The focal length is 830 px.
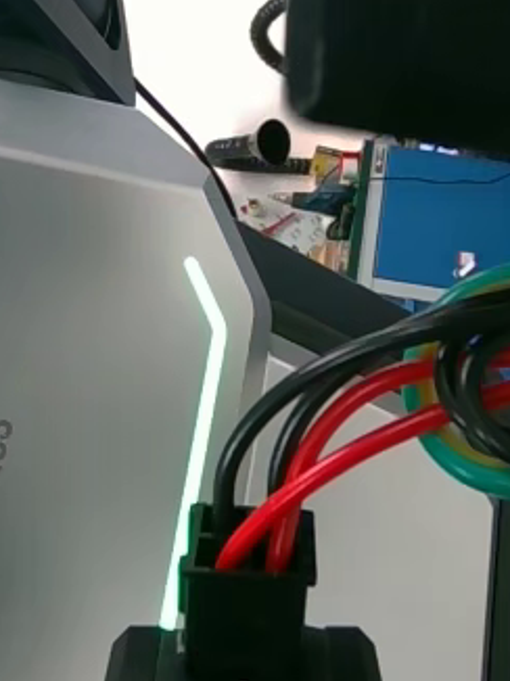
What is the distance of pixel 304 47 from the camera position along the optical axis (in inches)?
1.84

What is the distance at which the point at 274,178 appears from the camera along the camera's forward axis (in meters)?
2.813

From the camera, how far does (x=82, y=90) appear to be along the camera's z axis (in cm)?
30.8

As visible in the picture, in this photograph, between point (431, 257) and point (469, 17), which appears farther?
point (431, 257)

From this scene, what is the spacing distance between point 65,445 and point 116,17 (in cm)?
23.0

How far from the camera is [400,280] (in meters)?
2.467

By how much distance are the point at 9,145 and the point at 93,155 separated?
0.074 ft

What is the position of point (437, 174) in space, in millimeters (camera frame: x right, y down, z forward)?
(572, -521, 2531)

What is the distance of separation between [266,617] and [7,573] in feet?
0.363

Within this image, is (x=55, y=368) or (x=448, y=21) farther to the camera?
(x=55, y=368)

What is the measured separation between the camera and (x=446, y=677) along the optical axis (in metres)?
0.248

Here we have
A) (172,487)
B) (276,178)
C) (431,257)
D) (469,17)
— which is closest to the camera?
(469,17)

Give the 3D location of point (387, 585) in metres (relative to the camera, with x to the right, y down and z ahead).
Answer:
(0.038, 0.069, 0.243)

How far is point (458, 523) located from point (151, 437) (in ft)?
0.345

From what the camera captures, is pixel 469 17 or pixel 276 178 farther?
pixel 276 178

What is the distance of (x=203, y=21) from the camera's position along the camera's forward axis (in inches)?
136.11

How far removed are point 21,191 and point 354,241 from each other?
235.6 cm

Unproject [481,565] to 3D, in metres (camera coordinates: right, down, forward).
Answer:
(0.070, 0.068, 0.260)

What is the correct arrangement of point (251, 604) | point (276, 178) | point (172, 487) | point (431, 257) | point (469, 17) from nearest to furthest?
point (469, 17) → point (251, 604) → point (172, 487) → point (431, 257) → point (276, 178)

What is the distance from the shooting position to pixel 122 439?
206 millimetres

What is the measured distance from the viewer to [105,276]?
209mm

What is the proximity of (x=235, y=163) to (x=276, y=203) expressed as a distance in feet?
0.744

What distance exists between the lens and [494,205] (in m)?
2.514
